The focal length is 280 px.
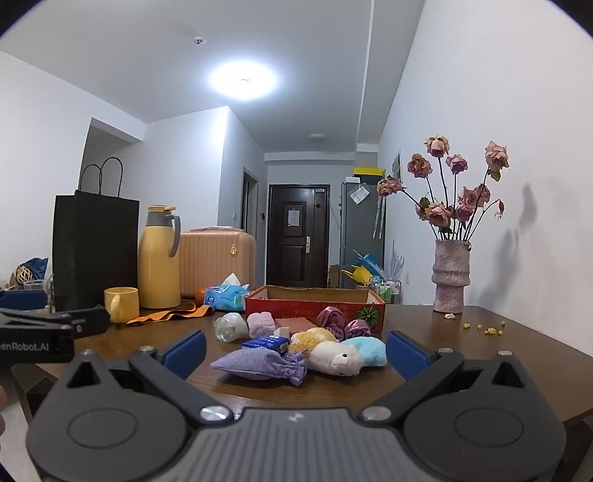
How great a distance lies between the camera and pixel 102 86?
6.540 ft

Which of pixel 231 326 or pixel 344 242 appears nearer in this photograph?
pixel 231 326

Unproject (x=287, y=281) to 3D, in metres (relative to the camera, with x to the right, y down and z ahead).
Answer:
(-0.188, 0.255, 5.254)

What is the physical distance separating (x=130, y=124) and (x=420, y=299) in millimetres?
3963

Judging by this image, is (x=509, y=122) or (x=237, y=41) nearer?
(x=509, y=122)

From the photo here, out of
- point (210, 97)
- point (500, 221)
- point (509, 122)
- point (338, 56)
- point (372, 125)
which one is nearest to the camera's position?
point (509, 122)

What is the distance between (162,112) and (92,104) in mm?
1039

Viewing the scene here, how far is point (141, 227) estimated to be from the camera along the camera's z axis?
3201mm

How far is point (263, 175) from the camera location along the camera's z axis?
4896mm

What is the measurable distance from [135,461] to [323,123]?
13.451 ft

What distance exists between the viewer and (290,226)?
17.048ft

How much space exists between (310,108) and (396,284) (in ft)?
7.97

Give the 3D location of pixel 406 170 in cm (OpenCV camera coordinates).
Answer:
(94.4, -84.6, 216.1)

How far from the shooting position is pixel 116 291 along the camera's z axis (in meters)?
0.61

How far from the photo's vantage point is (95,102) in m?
2.15

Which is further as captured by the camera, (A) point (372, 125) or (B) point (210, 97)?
(A) point (372, 125)

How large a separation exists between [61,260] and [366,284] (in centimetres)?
274.0

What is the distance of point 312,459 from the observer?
1.66 inches

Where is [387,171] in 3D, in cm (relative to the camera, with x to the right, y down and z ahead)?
(107.2, -114.1, 302.2)

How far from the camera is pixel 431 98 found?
133.8 centimetres

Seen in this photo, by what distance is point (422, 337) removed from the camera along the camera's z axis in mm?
571

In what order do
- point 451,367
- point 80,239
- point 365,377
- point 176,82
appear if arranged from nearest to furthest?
point 451,367
point 365,377
point 80,239
point 176,82

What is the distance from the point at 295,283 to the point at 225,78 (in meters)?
3.77
